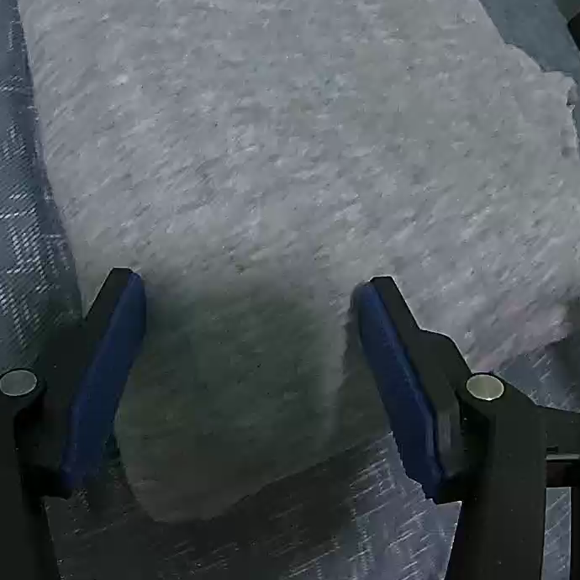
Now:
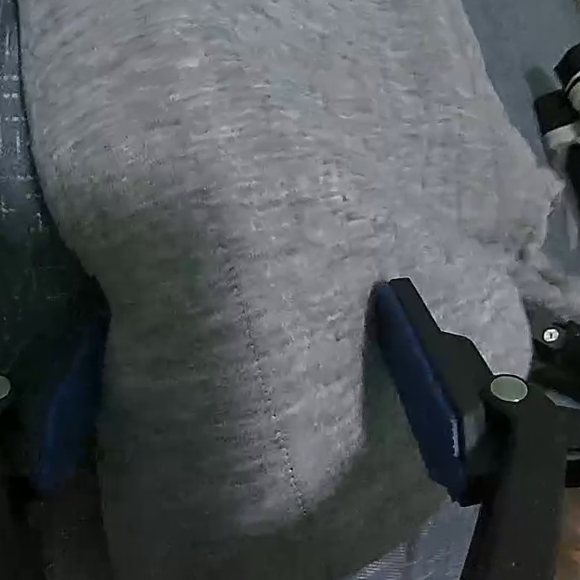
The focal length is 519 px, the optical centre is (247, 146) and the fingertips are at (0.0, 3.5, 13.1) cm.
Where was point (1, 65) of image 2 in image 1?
[29, 97]
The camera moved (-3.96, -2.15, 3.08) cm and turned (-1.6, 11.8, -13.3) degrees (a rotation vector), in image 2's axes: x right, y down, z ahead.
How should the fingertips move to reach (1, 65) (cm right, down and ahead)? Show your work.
Same point in image 1: (29, 97)
Lens distortion: large, but it mostly cancels out here
Corrected for the turn = (29, 97) rotated by (1.6, -11.8, 13.3) degrees = (-89, 8)
Parallax in x = -89 - 1 = -90 px
Pixels from centre = -89 - 247 = -336 px
Depth = (focal length * move right - pixels from centre * move ahead) / parallax = (519 * (-3.96) - (-336) * 3.08) / (-90) = (-2055.24 - (-1034.88)) / (-90) = -1020.36 / (-90) = 11.3 cm
Right of the camera: about -5.9 cm
Down from the camera: about -2.0 cm
From the fingertips = (right, down, depth) - fingertips = (-5.9, -2.0, 11.3) - (0.0, 3.5, 13.1) = (-5.9, -5.5, -1.8) cm
Would the fingertips close on that exact spot? no
